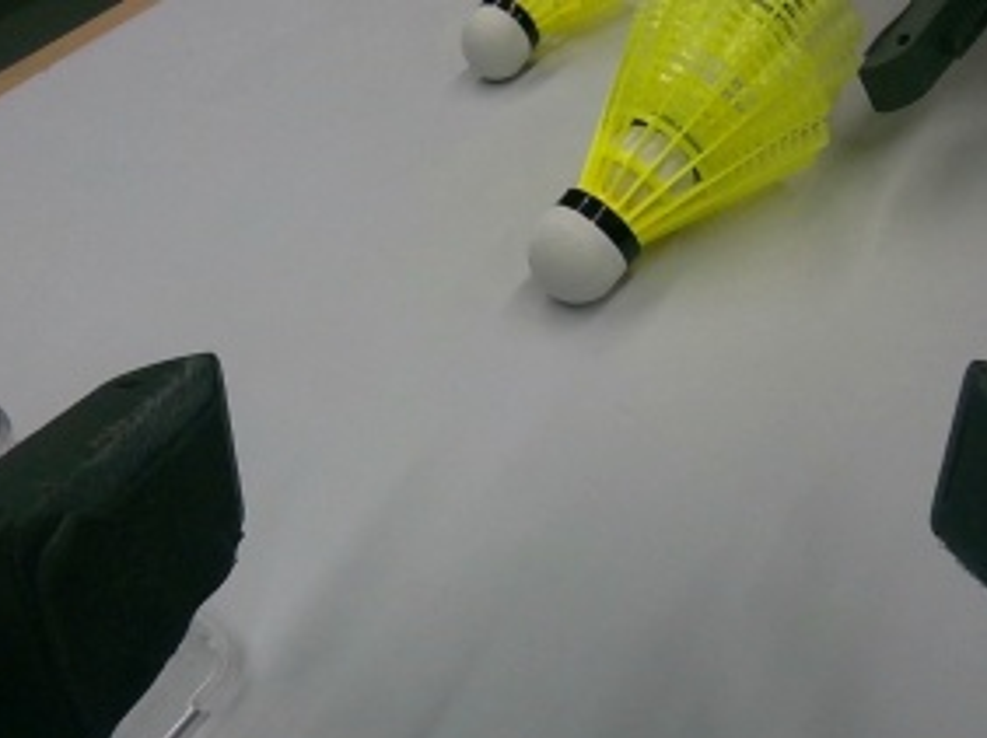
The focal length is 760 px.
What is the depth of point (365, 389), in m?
0.208
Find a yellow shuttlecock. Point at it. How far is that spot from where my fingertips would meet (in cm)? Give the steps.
Where the fingertips would meet: pixel (600, 433), depth ≈ 11.2 cm
Yellow shuttlecock: pixel (736, 64), depth ≈ 20.4 cm
Forward = object depth - fingertip depth = 20.4 - 11.2 = 9.2 cm
Right of the fingertips ≈ 4.5 cm
Down from the fingertips ≈ -9.8 cm
Straight-line distance = √(forward² + right² + down²) = √(9.2² + 4.5² + (-9.8)²) = 14.2 cm
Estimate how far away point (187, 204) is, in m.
0.286
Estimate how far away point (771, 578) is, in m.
0.154
